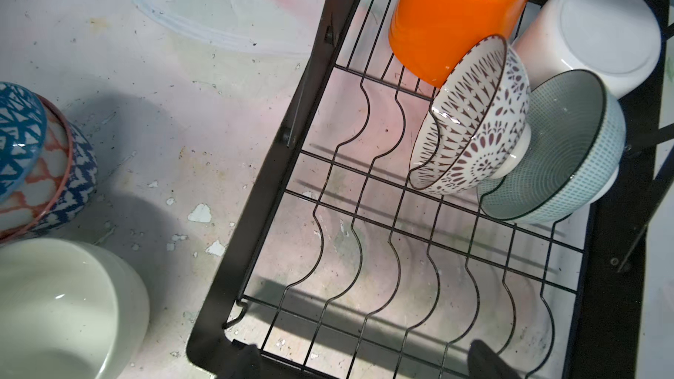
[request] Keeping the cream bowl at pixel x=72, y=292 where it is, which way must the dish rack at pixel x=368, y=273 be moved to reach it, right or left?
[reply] left
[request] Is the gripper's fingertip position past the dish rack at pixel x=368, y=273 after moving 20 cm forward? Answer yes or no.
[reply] yes
